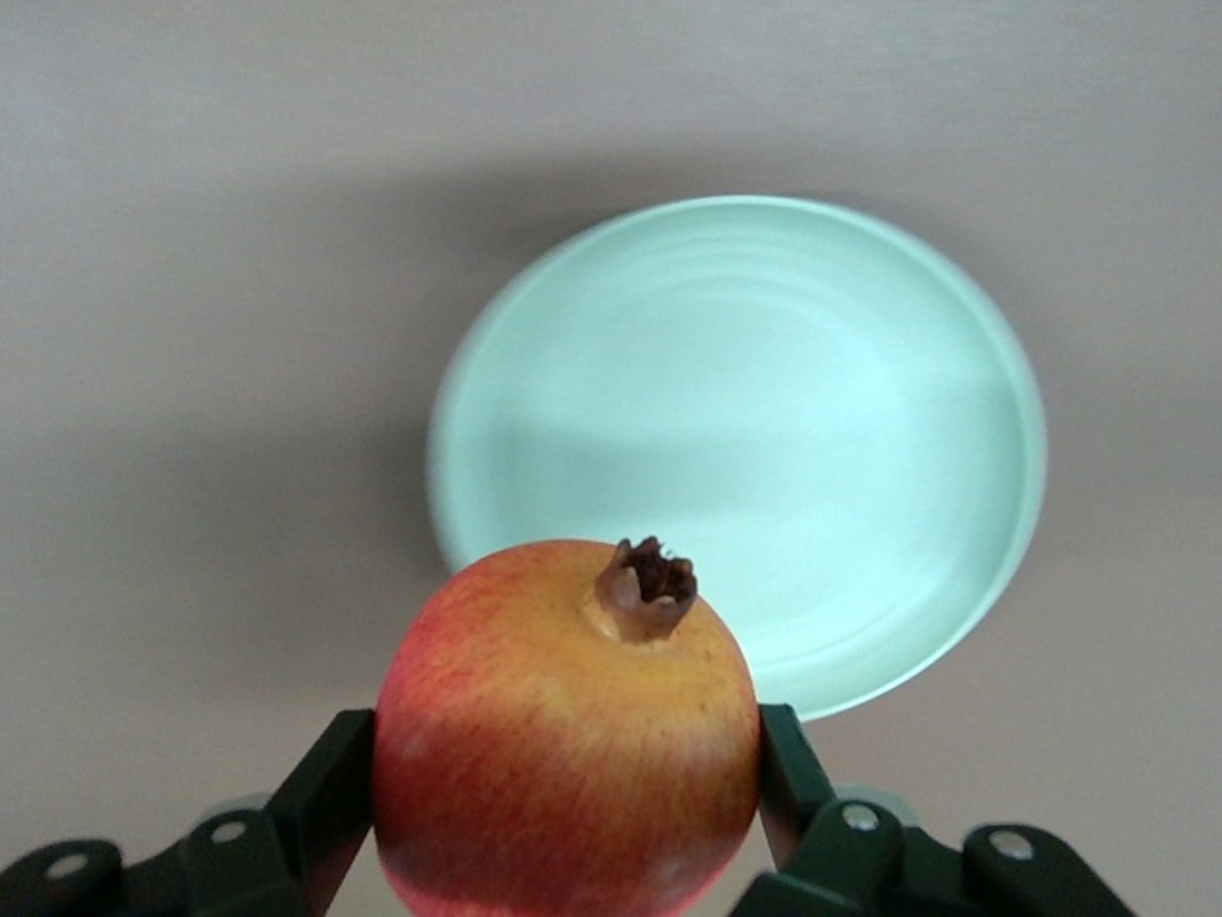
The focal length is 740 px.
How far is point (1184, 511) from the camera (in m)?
0.295
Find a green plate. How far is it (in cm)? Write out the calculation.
Pixel: (760, 383)
Edge pixels: (484, 315), (1024, 548)
Apparent size = √((1024 - 484)² + (548 - 315)²) = 588 px
True size ≈ 22.3 cm
Depth = focal length · true size / apparent size = 740 · 22.3 / 588 = 28.1 cm
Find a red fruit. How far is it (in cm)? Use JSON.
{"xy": [566, 736], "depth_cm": 12.5}
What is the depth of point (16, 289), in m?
0.303
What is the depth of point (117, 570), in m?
0.360
